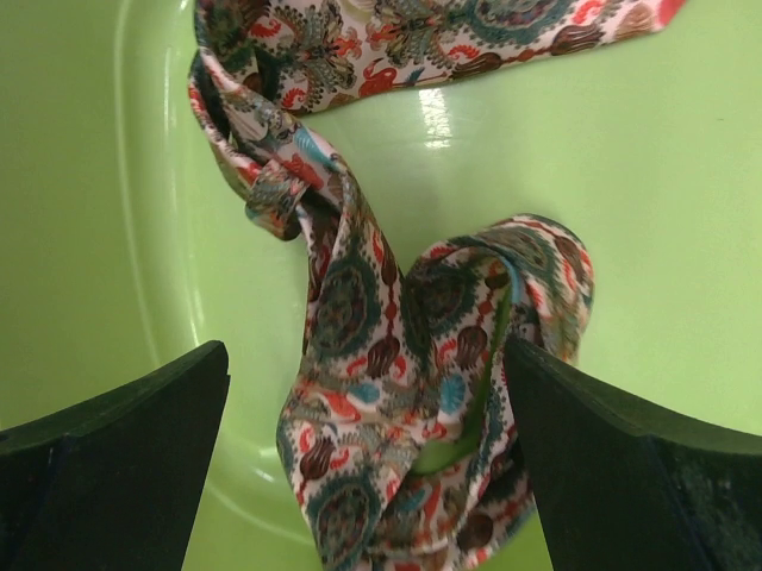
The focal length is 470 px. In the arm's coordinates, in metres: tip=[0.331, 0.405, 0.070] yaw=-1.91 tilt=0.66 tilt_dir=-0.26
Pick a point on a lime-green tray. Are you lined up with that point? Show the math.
Lime-green tray: at (133, 258)
Spot straight below the gripper: (366, 346)
Error right in the image ≈ -0.098 m
Error up in the image ≈ 0.024 m
Image right, in the arm's axes = (cos(yaw), sin(yaw)) = (cos(-1.91), sin(-1.91)) = (-0.333, -0.943)
Image up, in the arm's axes = (-sin(yaw), cos(yaw)) = (0.943, -0.333)
Move = error right × image right + error up × image up = -0.098 × (-0.333, -0.943) + 0.024 × (0.943, -0.333) = (0.055, 0.084) m
New position = tip + move = (0.331, 0.405) + (0.055, 0.084) = (0.386, 0.489) m
Length of the move = √(0.055² + 0.084²) = 0.100 m
Lined up (within 0.02 m)? 0.100 ≥ 0.02, so no
